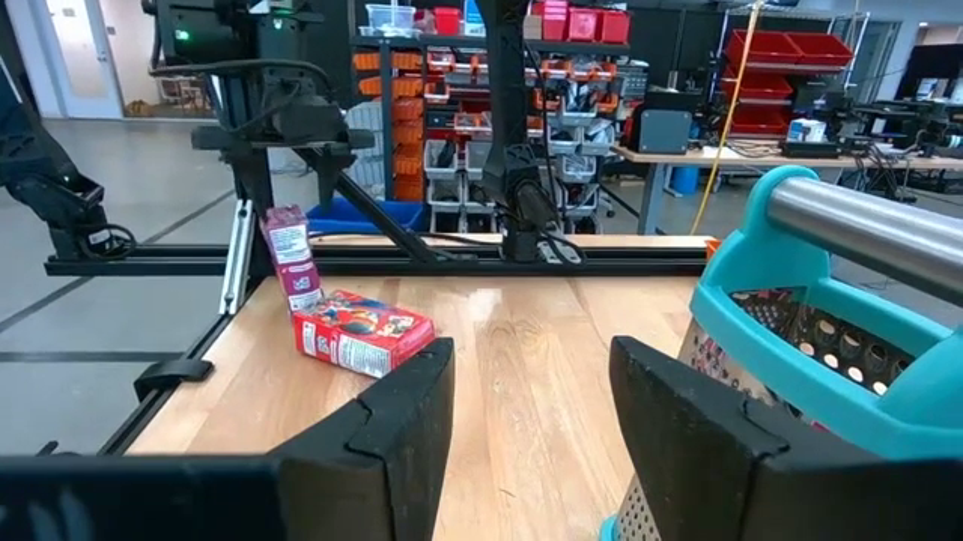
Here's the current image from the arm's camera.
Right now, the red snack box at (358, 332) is 15.1 in from the gripper tips.
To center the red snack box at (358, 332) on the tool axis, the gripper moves 5.2 in left and 6.4 in down.
